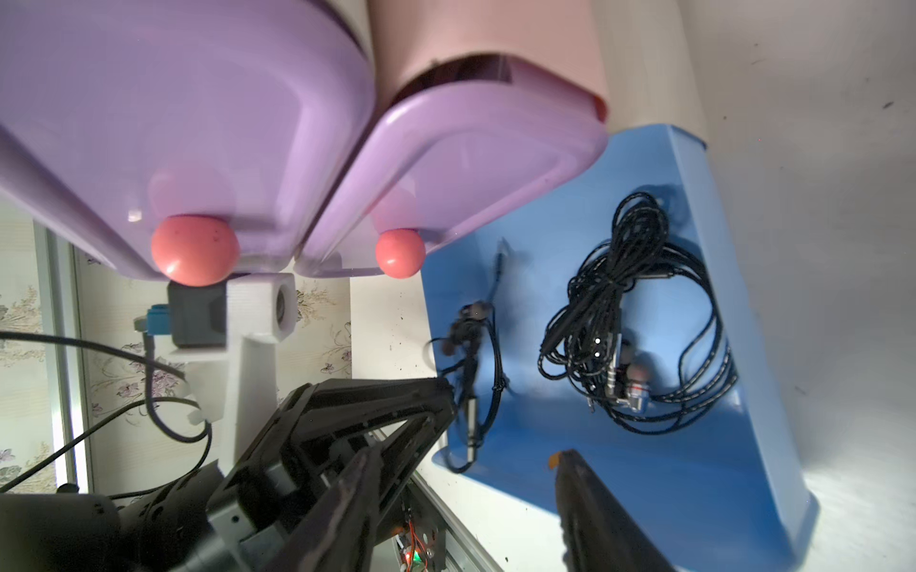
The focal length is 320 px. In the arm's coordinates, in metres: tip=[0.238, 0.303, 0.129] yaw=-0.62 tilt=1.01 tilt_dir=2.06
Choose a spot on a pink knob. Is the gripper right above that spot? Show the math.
Pink knob: pixel (195, 243)
Spot straight below the gripper: (654, 382)
Gap right in the image ≈ -0.057 m
Gap up in the image ≈ 0.061 m
Image right, in the arm's axes = (cos(yaw), sin(yaw)) = (cos(-0.62), sin(-0.62)) = (0.814, -0.581)
Image up, in the arm's axes = (-sin(yaw), cos(yaw)) = (0.581, 0.814)
Move = gap right · image right + gap up · image up = -0.057 · (0.814, -0.581) + 0.061 · (0.581, 0.814) = (-0.011, 0.083) m
New position = tip + move = (0.238, 0.303) + (-0.011, 0.083) = (0.227, 0.386) m
Length of the move = √((-0.011)² + 0.083²) = 0.084 m
Lined up (within 0.02 m)? 0.084 ≥ 0.02, so no
